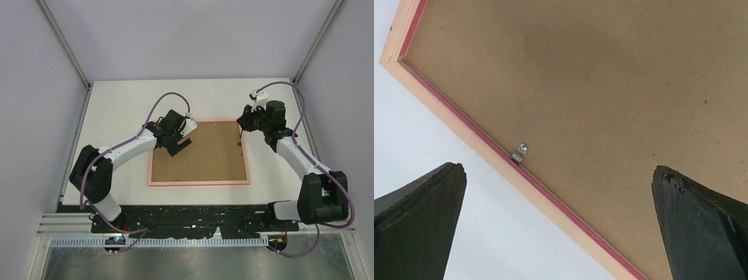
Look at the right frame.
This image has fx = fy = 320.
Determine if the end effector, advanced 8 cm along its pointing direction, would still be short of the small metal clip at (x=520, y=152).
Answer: no
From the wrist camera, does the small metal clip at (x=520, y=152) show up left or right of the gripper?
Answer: Pretty sure it's left.
